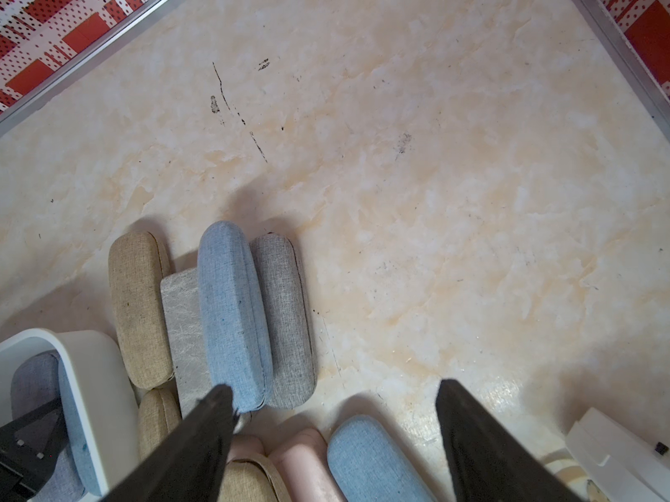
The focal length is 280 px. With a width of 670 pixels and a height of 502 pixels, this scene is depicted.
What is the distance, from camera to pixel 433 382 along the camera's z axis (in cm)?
27.9

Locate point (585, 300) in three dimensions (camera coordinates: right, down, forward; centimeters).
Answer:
(22.9, 4.2, 26.0)

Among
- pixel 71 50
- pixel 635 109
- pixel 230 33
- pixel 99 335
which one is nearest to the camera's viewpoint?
pixel 635 109

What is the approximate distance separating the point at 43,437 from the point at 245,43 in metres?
0.465

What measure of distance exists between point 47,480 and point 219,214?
0.963ft

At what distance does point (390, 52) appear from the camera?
12.36 inches

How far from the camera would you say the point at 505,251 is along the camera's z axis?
27.6 cm

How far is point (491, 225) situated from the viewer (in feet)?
0.919

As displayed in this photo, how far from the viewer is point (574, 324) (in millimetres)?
260

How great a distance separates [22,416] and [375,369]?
398mm

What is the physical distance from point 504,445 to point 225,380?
0.230 metres

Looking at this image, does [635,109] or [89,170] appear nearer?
[635,109]

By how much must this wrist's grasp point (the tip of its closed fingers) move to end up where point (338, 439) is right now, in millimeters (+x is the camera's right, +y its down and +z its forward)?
(4, 115, 170)

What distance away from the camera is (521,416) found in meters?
0.262

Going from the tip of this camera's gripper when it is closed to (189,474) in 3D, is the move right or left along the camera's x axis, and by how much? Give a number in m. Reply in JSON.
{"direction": "left", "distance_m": 0.036}

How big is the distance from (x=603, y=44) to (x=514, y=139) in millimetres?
121

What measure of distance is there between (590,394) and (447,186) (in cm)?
21.6

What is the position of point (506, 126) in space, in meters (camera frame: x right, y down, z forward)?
(0.174, -0.117, 0.285)

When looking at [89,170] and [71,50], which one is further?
[71,50]

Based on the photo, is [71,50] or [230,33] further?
[71,50]

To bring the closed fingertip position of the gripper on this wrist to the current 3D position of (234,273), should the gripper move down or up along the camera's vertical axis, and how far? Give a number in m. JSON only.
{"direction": "up", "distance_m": 0.031}

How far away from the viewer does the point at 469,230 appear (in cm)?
28.3

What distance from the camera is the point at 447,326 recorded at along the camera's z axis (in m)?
0.280

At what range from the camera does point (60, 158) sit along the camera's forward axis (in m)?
0.391

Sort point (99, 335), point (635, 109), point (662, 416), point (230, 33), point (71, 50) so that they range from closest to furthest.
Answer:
point (662, 416) < point (635, 109) < point (99, 335) < point (230, 33) < point (71, 50)

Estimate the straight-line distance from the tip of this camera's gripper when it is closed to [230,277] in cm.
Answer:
18.0

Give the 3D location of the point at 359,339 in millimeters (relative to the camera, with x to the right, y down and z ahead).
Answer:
(26, 86, 296)
